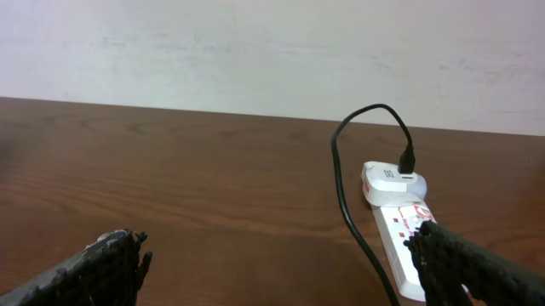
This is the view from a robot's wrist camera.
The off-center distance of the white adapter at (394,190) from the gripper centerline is 14.2 cm right.
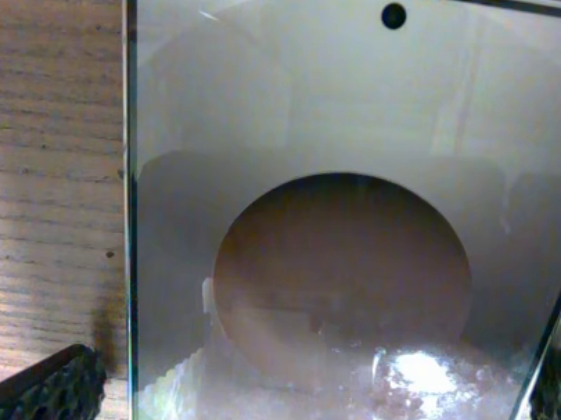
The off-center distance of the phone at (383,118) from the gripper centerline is 1.1 cm right.
